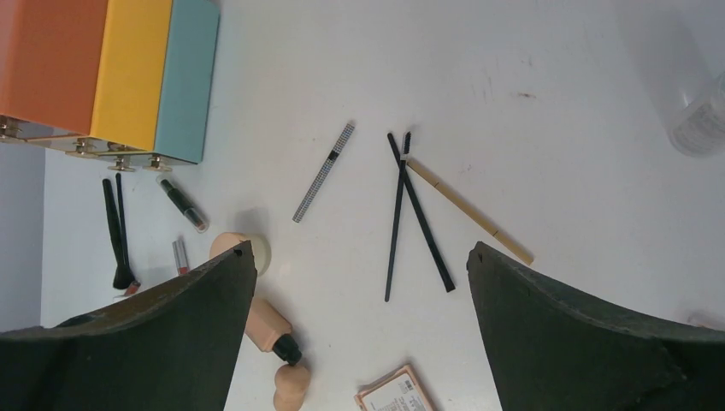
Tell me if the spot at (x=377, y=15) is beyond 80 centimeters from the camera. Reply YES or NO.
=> NO
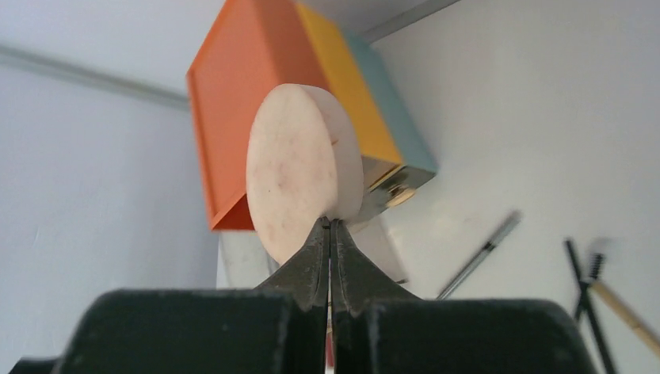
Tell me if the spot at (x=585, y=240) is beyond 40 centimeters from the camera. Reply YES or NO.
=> NO
